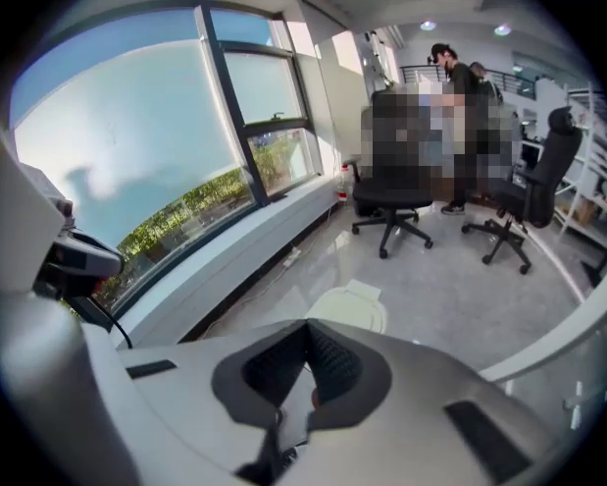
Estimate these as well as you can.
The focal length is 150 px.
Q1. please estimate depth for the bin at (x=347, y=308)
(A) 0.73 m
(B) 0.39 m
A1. (B)

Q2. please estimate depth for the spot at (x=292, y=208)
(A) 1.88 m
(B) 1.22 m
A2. (B)

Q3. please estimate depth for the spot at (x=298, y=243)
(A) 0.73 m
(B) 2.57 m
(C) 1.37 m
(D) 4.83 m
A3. (C)

